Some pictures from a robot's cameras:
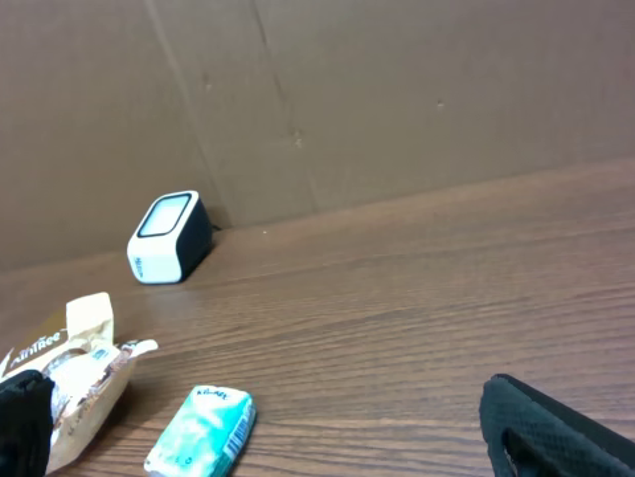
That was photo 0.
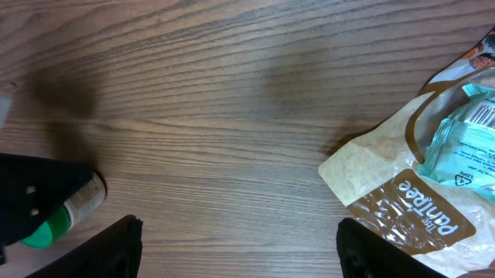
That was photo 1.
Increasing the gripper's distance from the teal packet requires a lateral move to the left.
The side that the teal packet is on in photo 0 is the left.
